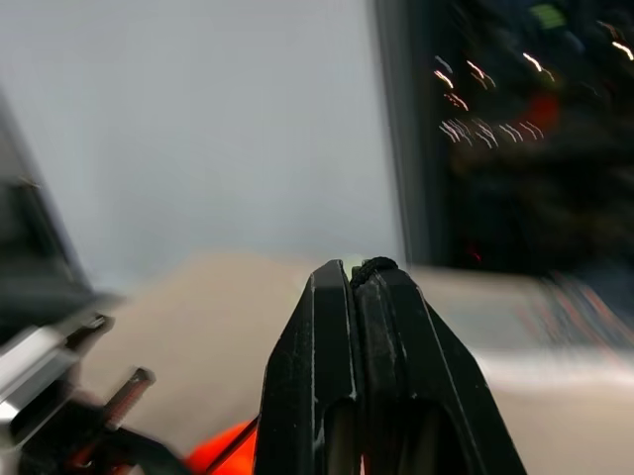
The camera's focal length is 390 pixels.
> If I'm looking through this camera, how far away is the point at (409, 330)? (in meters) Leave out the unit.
0.066
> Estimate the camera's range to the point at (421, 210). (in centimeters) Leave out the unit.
80.2
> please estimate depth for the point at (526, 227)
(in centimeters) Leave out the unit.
92.0
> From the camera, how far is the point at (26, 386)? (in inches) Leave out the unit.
6.7
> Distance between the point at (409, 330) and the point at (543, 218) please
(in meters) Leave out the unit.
0.988
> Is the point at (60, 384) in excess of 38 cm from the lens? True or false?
False.
